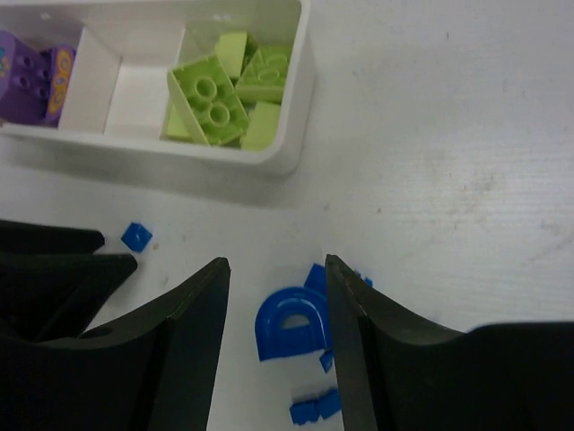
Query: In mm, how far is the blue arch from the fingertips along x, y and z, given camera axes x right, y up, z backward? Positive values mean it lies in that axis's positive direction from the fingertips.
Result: -1, -53, -58
